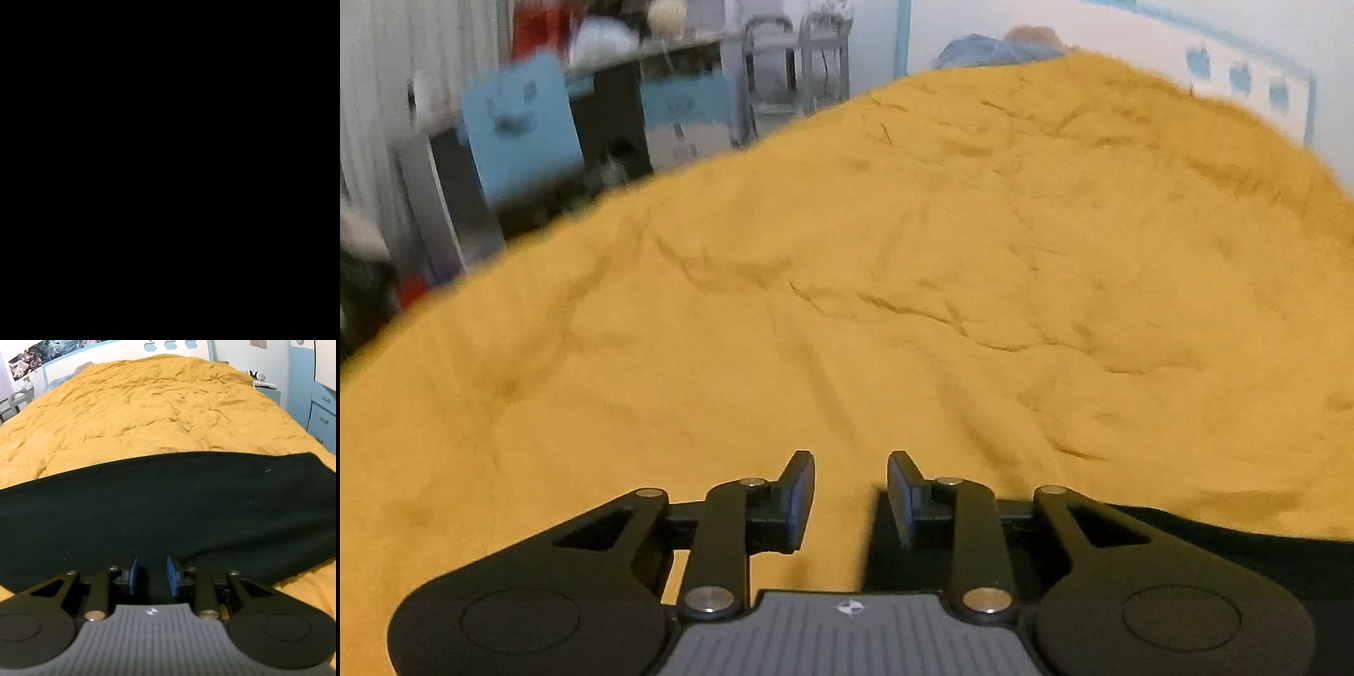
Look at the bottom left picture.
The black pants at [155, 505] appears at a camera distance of 186 mm.
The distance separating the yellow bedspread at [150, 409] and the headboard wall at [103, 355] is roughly 1407 mm.
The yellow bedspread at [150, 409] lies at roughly 502 mm from the camera.
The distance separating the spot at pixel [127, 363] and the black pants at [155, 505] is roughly 1339 mm.
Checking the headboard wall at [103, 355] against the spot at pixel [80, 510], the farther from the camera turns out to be the headboard wall at [103, 355].
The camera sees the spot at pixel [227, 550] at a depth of 165 mm.
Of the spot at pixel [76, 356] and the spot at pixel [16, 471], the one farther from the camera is the spot at pixel [76, 356].
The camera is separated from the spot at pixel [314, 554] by 148 mm.
